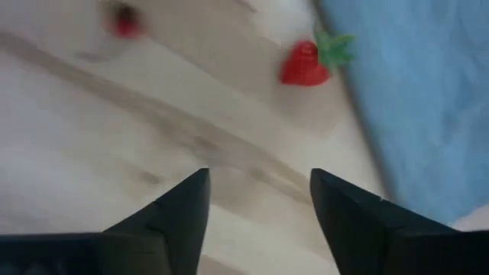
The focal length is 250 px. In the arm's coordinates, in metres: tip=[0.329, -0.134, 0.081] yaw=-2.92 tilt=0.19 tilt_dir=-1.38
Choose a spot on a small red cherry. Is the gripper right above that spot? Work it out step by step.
Small red cherry: pixel (124, 24)
Where the gripper would land: (256, 141)
Gap right in the image: about -0.093 m
Gap up in the image: about 0.084 m
Image right, in the arm's axes = (cos(yaw), sin(yaw)) = (cos(-2.92), sin(-2.92)) = (-0.976, -0.220)
Image up, in the arm's axes = (-sin(yaw), cos(yaw)) = (0.220, -0.976)
Move = gap right * image right + gap up * image up = -0.093 * (-0.976, -0.220) + 0.084 * (0.220, -0.976) = (0.109, -0.062) m
Goal = tip + move = (0.329, -0.134) + (0.109, -0.062) = (0.438, -0.196) m
Length of the move = sqrt(0.109^2 + (-0.062)^2) = 0.125 m
Lined up (within 0.02 m)? 0.125 >= 0.02, so no
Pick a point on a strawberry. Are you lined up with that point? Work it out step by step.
Strawberry: pixel (309, 61)
Where the gripper would land: (256, 141)
Gap right in the image: about 0.037 m
Gap up in the image: about 0.060 m
Image right, in the arm's axes = (cos(yaw), sin(yaw)) = (cos(-2.92), sin(-2.92)) = (-0.976, -0.220)
Image up, in the arm's axes = (-sin(yaw), cos(yaw)) = (0.220, -0.976)
Move = gap right * image right + gap up * image up = 0.037 * (-0.976, -0.220) + 0.060 * (0.220, -0.976) = (-0.023, -0.067) m
Goal = tip + move = (0.329, -0.134) + (-0.023, -0.067) = (0.306, -0.201) m
Length of the move = sqrt((-0.023)^2 + (-0.067)^2) = 0.071 m
Lined up (within 0.02 m)? 0.071 >= 0.02, so no
